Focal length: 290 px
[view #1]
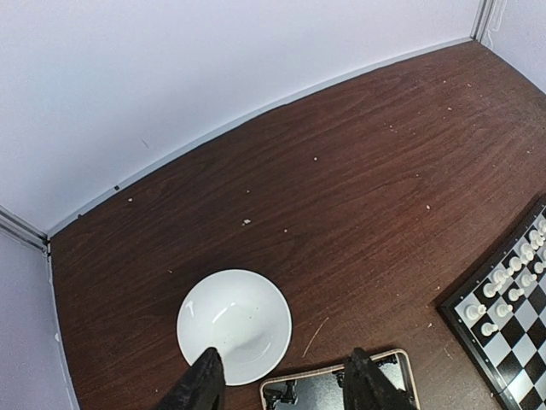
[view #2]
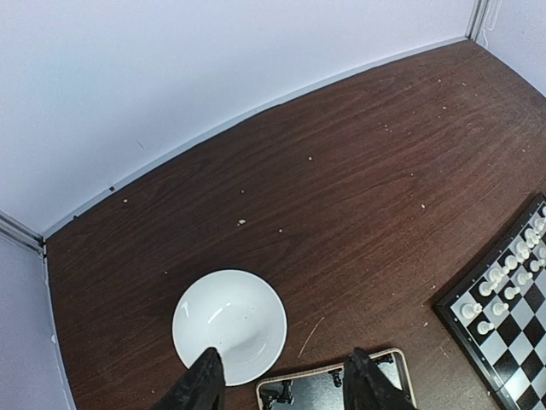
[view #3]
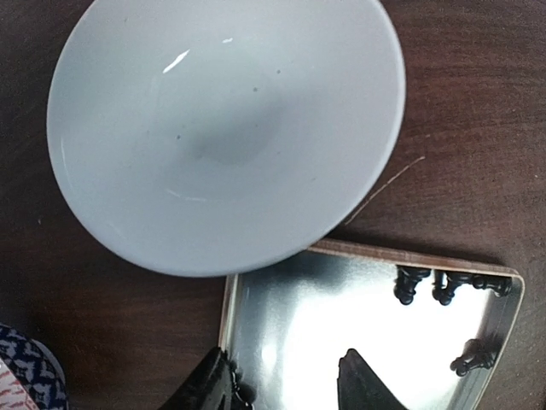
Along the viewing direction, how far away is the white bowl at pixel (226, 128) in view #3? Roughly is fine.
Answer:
Roughly 13 cm.
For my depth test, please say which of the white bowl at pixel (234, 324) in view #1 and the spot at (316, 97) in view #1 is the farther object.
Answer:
the spot at (316, 97) in view #1
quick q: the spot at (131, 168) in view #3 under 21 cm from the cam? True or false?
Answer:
true
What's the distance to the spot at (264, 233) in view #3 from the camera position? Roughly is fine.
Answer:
It's 9 cm away.
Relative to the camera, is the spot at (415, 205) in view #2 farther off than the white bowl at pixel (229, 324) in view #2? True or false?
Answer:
true
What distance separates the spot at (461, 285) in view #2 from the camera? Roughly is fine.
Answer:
Roughly 29 cm.
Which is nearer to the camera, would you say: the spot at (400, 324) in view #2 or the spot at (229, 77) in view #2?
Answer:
The spot at (400, 324) in view #2, I think.
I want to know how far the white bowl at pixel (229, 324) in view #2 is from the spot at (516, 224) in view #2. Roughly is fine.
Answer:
I get 41 cm.
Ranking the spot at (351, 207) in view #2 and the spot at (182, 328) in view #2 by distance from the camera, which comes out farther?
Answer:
the spot at (351, 207) in view #2
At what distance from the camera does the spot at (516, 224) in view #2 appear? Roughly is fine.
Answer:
Close to 32 cm.
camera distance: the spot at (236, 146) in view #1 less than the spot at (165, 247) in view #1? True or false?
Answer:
false
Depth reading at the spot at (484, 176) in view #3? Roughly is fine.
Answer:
About 13 cm from the camera.
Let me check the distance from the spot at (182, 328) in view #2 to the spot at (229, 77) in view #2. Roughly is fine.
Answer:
That's roughly 37 cm.
